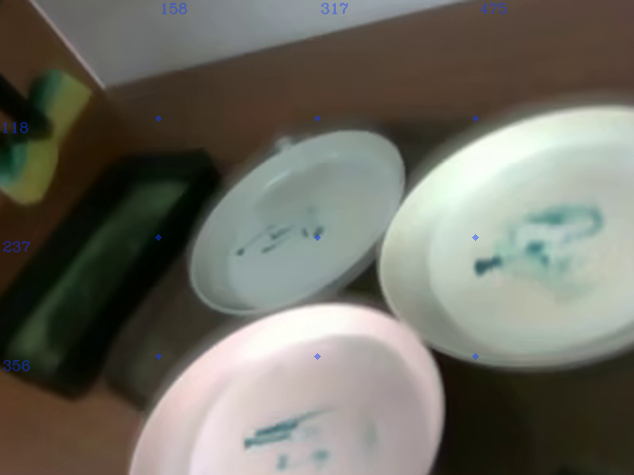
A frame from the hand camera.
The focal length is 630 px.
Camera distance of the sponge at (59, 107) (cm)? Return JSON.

{"value_cm": 45.6}

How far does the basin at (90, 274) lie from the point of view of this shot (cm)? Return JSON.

{"value_cm": 58.8}

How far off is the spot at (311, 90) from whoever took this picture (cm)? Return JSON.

{"value_cm": 62.5}

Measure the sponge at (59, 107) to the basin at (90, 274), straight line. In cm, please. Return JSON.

{"value_cm": 18.9}

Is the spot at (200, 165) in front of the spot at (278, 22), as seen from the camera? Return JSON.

{"value": true}

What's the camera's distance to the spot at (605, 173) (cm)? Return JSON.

{"value_cm": 38.3}

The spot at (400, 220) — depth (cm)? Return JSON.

{"value_cm": 41.8}

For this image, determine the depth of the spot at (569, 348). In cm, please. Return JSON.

{"value_cm": 32.1}

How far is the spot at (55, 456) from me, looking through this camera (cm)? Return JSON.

{"value_cm": 44.1}

